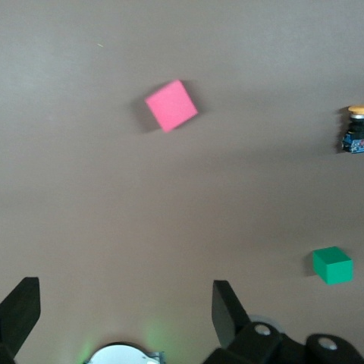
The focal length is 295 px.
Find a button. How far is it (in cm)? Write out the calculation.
Location: (358, 129)
Opposite edges: (355, 152), (363, 105)
Size in the image = sqrt((363 - 355)**2 + (152 - 105)**2) = 48 px
Physical size ~ 8.0 cm
Distance from the camera = focal length * physical size / size in the image = 295 * 8.0 / 48 = 49.2 cm
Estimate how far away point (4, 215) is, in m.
0.574
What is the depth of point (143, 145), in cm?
53.0
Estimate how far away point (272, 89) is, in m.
0.501
